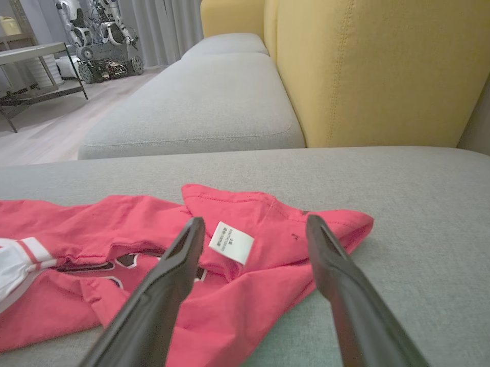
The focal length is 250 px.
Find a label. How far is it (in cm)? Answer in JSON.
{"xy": [230, 243], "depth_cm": 19.7}
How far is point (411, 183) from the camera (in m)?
0.315
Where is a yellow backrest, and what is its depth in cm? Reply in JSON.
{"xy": [384, 67], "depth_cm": 42.4}
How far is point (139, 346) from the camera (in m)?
0.059
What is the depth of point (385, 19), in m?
0.385
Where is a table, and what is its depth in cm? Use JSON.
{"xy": [1, 58], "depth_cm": 149.9}
